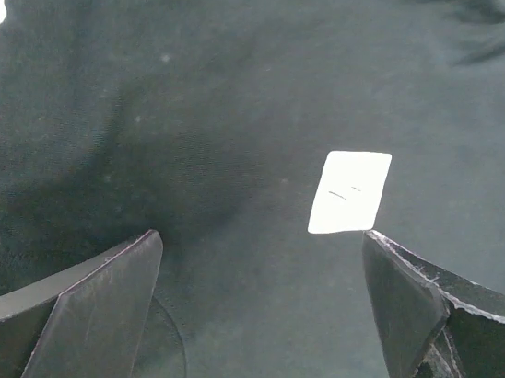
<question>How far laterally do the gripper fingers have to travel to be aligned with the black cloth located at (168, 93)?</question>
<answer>left 1.4 inches</answer>
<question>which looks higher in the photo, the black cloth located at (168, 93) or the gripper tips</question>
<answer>the black cloth located at (168, 93)</answer>
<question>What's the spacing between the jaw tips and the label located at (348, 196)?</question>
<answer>~3.2 inches</answer>
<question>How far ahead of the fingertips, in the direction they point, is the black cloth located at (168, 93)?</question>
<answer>~1.5 inches</answer>
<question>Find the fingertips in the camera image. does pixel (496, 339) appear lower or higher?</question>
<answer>lower</answer>
